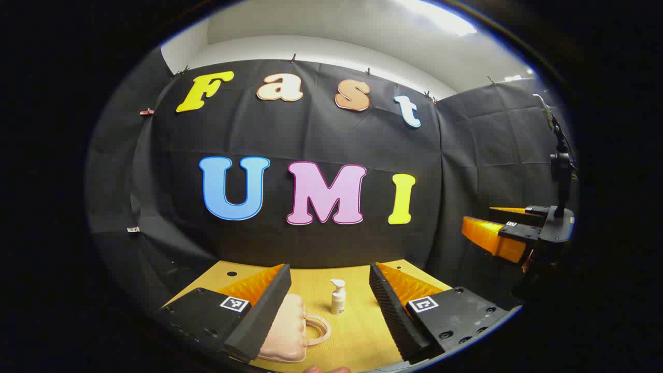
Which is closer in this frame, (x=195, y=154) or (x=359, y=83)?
(x=195, y=154)

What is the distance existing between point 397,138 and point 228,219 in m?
0.962

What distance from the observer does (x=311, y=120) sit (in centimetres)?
72.4

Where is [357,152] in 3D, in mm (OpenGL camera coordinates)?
(104, 205, -779)

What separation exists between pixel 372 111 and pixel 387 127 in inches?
4.87

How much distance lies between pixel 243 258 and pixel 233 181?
1.457 feet

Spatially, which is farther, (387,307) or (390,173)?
(390,173)

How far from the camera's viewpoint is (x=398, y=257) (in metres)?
0.861

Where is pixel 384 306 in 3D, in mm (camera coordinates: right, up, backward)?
(34, -90, -84)

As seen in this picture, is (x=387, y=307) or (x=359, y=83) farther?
(x=359, y=83)

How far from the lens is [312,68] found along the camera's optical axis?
2.370ft

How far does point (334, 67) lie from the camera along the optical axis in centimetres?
74.8

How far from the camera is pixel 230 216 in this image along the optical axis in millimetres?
640

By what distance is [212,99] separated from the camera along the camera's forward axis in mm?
577

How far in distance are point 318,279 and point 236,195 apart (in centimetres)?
57.3

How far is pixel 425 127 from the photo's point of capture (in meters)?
0.866

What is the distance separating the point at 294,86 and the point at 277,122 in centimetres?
26.9

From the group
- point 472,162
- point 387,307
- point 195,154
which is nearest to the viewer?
point 387,307

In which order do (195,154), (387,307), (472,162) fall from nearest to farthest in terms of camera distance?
(387,307) → (195,154) → (472,162)

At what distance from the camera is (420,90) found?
920 mm

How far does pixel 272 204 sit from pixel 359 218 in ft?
1.340

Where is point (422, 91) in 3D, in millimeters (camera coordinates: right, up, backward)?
(659, 845, -924)

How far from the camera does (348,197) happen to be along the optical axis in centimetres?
76.9
